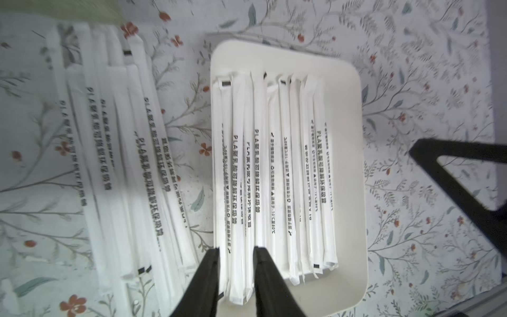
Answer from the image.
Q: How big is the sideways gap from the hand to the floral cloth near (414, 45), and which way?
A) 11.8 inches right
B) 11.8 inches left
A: A)
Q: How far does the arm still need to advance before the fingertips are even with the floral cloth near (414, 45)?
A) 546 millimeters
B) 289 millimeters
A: B)
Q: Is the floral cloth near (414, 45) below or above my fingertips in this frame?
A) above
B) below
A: A)
